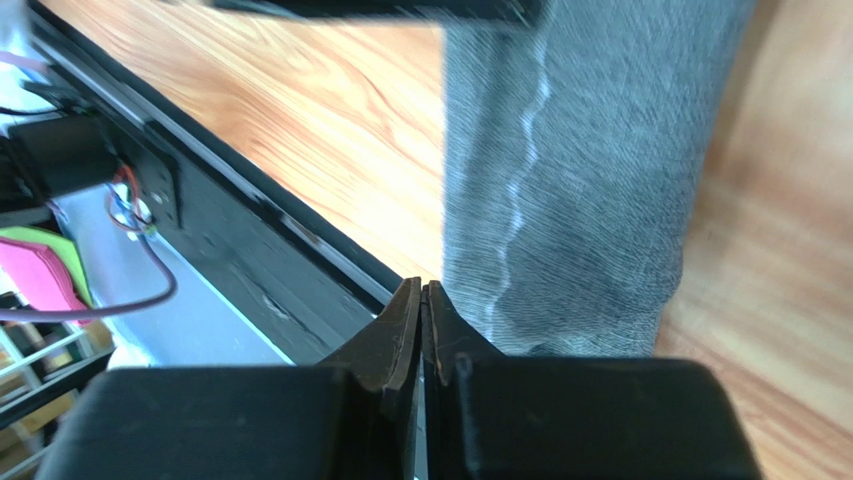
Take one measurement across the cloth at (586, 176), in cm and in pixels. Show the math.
True span ≈ 8.5 cm
Edge pixels: (445, 175), (698, 178)
Span in pixels = √((698 - 445)² + (178 - 175)²) = 253 px
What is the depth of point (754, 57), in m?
0.110
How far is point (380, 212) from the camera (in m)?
0.221
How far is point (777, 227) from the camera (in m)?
0.122
